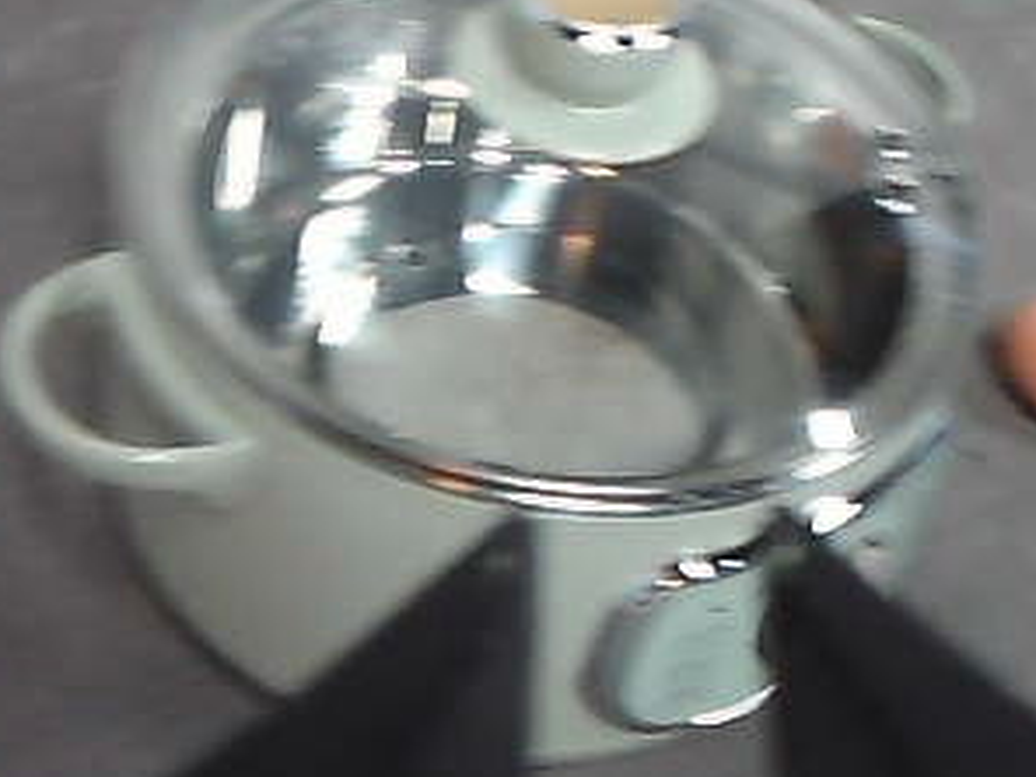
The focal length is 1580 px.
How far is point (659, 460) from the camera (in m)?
0.513
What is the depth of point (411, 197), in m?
0.522
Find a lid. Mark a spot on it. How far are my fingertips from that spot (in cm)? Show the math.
Where the fingertips would meet: at (647, 561), depth ≈ 13.3 cm
Lid: at (540, 201), depth ≈ 53.8 cm
Forward = object depth − fingertip depth = 53.8 − 13.3 = 40.5 cm
Right of the fingertips ≈ -3.7 cm
Down from the fingertips ≈ -4.0 cm
Distance = √(forward² + right² + down²) = √(40.5² + (-3.7)² + (-4.0)²) = 40.9 cm
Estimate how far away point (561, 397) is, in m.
0.525
